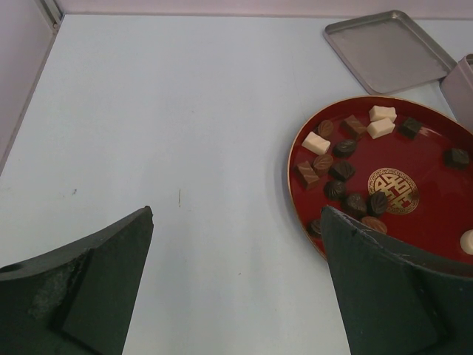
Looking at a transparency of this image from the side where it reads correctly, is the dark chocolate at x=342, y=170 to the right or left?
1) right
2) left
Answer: 1
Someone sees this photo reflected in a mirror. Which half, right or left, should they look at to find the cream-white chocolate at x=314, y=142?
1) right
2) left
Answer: 2
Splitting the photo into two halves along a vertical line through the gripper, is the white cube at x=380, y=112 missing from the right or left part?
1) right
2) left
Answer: 2
